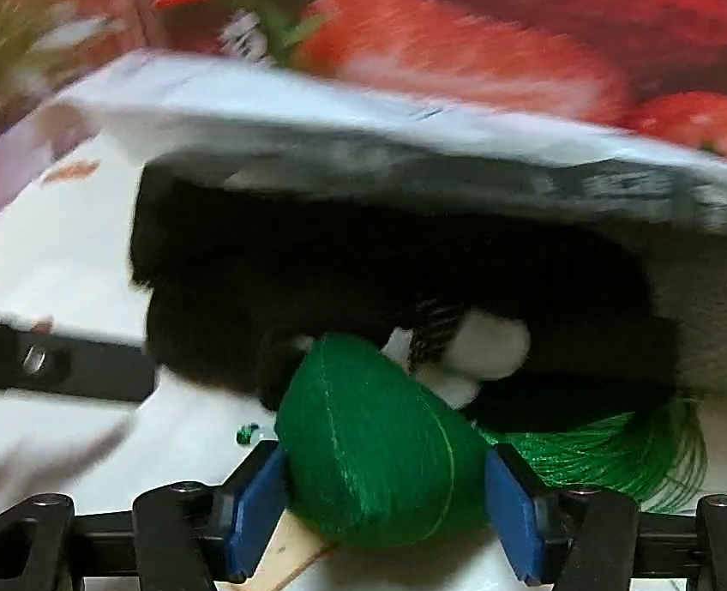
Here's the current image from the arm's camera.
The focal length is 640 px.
**Question:** Depth reading at the point at (98, 326)? Use centimeters. Leave out the unit.
**Answer:** 30.9

**Question:** What is the true 3D distance from the point at (491, 172) to the point at (98, 326)? Use centimeters. Leave out the unit.
**Answer:** 23.7

**Question:** Using depth, how far is the point at (237, 259) from the point at (184, 498)? Use centimeters. Leave out the unit.
**Answer:** 14.8

**Question:** Where along the depth axis is the point at (237, 259), counting from the camera? Use centimeters. Leave out the unit.
**Answer:** 24.0

